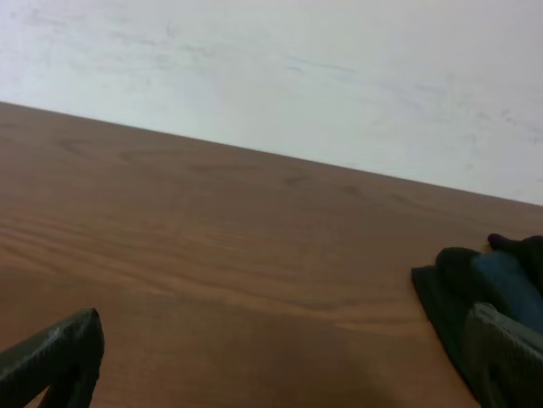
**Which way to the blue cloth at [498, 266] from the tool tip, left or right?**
right

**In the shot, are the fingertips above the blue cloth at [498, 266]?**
no

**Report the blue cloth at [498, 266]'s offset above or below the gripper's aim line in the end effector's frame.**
161mm down

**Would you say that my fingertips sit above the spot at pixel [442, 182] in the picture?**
no

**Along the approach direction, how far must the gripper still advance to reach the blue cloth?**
267mm

